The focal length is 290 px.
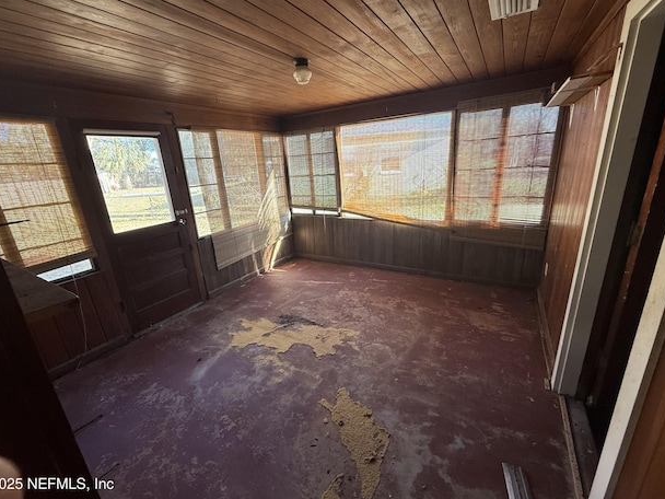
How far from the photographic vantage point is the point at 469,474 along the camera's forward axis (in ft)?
4.99

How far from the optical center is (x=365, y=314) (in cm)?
306

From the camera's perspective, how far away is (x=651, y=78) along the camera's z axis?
1272 mm

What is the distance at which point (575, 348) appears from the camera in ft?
5.90

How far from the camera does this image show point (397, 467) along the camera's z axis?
156 cm

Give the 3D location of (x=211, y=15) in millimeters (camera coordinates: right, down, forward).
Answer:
(-582, -1122, 1358)

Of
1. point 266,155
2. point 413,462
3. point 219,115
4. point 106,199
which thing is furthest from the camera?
point 266,155

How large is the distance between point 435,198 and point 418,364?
208 cm

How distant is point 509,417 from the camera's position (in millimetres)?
1814

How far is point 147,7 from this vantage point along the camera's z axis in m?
1.24

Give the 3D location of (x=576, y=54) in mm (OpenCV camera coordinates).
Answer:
(1969, -1577, 2338)

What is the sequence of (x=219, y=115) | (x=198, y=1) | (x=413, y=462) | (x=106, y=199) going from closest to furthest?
(x=198, y=1)
(x=413, y=462)
(x=106, y=199)
(x=219, y=115)

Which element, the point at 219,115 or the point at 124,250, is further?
the point at 219,115

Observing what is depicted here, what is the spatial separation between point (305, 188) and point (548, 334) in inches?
137

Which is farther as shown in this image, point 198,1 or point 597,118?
point 597,118

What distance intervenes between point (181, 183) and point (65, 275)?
1356 millimetres

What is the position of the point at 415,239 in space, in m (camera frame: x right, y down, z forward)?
(1.10, -0.14, 3.89)

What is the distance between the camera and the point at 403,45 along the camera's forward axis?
1898 mm

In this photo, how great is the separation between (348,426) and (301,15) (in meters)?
2.30

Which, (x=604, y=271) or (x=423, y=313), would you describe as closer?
(x=604, y=271)

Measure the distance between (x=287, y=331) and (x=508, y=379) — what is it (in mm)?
1867

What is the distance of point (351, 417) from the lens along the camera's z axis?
6.11ft

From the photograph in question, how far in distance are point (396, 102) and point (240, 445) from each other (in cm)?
369
